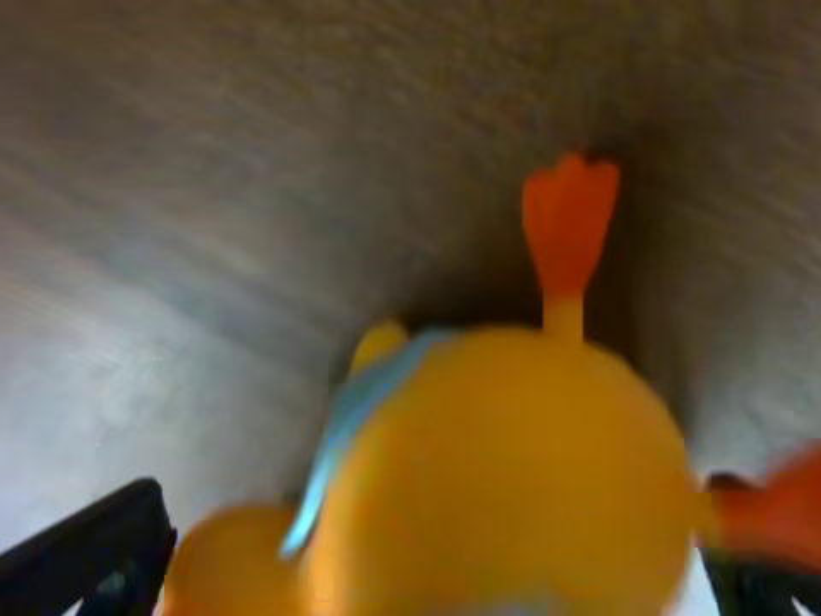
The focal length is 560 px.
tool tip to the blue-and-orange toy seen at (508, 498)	3.1 centimeters.
